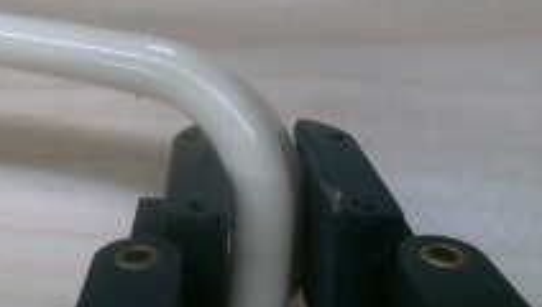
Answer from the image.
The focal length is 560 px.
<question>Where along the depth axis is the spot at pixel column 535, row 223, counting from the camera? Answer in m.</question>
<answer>0.12 m or so.</answer>
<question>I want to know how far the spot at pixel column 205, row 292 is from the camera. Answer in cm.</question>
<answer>It's roughly 8 cm from the lens.</answer>
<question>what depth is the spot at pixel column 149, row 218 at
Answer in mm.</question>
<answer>I'd estimate 83 mm.</answer>
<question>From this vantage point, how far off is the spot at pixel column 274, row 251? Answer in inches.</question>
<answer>Roughly 3 in from the viewpoint.</answer>
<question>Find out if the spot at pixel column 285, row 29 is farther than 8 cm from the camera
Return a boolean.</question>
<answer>True</answer>
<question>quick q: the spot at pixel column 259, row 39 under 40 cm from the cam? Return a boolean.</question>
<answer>True</answer>
